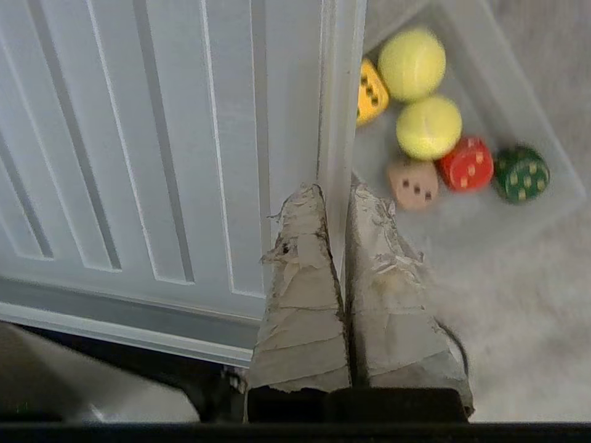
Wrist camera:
What distance separates the dice at (466,162) from the camera?
40.7 cm.
Depth to the surface at (518,102), please.
40.6 cm.
depth check: the surface at (558,401) beyond the surface at (432,117)? (Y/N)
Y.
From the camera's point of view, is the surface at (493,179) more than 80 cm away? (Y/N)
N.
More than 30 cm between the camera and the surface at (460,253)? (Y/N)
Y.
